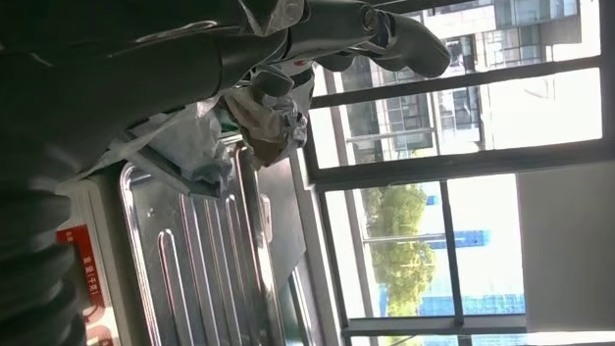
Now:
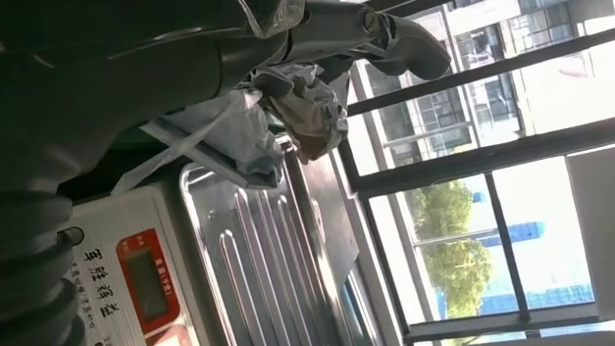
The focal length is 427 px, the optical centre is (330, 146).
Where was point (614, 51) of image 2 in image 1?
[575, 79]
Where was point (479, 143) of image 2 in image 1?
[439, 150]
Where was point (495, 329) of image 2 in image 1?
[430, 331]
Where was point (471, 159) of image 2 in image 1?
[429, 165]
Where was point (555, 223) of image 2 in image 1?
[500, 234]
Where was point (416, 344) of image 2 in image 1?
[353, 338]
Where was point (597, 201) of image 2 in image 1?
[540, 220]
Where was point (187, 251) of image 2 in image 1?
[119, 249]
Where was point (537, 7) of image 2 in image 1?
[511, 24]
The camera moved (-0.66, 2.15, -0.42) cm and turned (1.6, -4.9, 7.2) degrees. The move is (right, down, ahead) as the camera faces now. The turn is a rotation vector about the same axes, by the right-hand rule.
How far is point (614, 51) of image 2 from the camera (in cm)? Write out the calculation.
In image 1: (575, 79)
Lens distortion: small
Without the rotation = (575, 79) rotated by (-1.6, 4.9, -7.2) degrees = (614, 54)
Disparity in y = 54 - 51 = 3 px, too small to triangulate
Depth by eye ~ 216.5 cm
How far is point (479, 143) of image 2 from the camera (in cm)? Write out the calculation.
In image 1: (439, 150)
Lens distortion: small
Without the rotation = (439, 150) rotated by (-1.6, 4.9, -7.2) degrees = (479, 146)
Disparity in y = 146 - 143 = 3 px, too small to triangulate
Depth by eye ~ 259.8 cm
